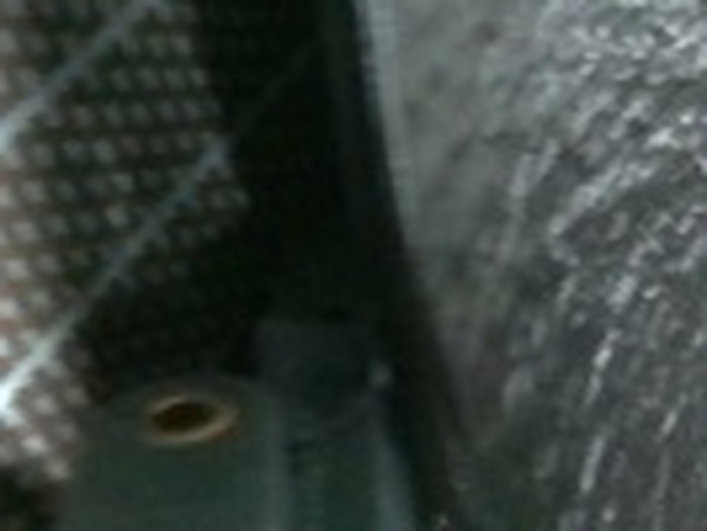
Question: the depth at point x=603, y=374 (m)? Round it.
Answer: About 0.09m.

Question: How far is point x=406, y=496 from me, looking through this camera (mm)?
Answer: Estimated at 74mm.

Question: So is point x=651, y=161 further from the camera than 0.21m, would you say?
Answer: No

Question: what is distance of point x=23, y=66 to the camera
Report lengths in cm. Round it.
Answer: That's 7cm.

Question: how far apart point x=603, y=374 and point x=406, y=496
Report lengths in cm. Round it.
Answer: Somewhere around 3cm.

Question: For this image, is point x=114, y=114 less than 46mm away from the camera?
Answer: No

